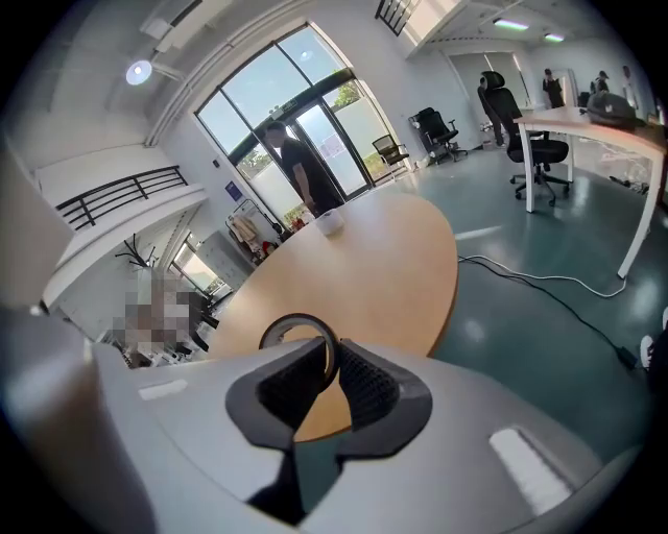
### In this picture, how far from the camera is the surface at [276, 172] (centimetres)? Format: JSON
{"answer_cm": 347.6}

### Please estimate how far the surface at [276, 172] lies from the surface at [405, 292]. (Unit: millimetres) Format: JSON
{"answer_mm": 4214}

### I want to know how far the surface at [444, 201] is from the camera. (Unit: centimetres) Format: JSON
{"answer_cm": 163.7}

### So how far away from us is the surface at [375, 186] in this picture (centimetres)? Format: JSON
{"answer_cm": 367.5}

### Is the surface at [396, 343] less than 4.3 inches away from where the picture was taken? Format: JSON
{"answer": false}

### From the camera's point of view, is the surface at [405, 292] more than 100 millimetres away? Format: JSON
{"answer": true}

